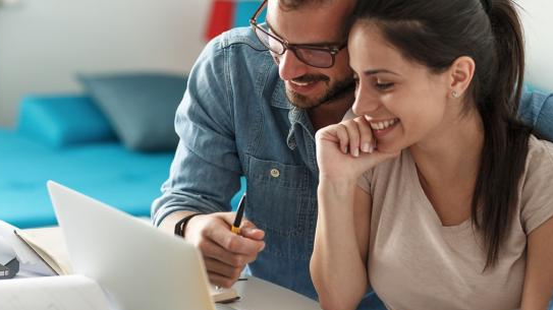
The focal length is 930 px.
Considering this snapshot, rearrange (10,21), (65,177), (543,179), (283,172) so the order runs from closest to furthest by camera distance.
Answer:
(543,179) < (283,172) < (65,177) < (10,21)

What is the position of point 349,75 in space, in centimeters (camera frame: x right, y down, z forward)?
(12, -13, 149)

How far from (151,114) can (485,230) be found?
6.82ft

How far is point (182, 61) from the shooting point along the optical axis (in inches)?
165

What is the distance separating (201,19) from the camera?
4151 mm

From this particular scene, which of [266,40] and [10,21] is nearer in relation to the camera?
[266,40]

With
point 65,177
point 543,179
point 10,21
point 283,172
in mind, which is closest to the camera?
point 543,179

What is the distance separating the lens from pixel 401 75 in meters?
1.29

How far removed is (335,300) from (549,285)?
31 centimetres

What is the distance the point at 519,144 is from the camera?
1.39m

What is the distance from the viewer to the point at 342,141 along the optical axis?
140 centimetres

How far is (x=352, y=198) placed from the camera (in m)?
1.45

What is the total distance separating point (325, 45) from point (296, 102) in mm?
130

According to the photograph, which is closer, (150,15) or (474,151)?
(474,151)

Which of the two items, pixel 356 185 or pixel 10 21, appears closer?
pixel 356 185

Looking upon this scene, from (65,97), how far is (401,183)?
7.64 ft

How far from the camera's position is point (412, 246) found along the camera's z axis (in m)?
1.43

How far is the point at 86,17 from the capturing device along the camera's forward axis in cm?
388

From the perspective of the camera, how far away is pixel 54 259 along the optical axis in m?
1.33

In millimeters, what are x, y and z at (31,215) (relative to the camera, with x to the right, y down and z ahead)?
(-676, 168, 2576)

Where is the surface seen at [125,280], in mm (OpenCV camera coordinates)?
(-177, 147, 1098)

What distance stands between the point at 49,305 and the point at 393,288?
0.55m

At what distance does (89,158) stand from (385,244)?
1.95 metres
